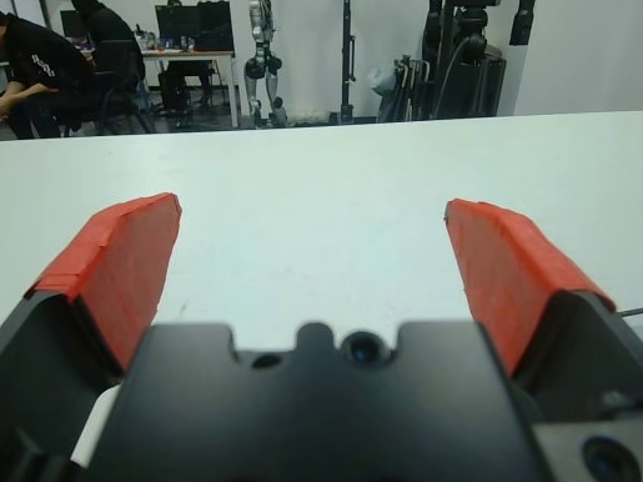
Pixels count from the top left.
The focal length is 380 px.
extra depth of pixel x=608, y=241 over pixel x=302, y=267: 4.3 cm.
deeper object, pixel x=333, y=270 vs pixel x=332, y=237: Pixel x=332, y=237.
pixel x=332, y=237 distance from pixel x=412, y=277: 8.1 cm.
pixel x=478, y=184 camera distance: 44.0 cm.
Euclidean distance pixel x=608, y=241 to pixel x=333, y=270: 23.8 cm.
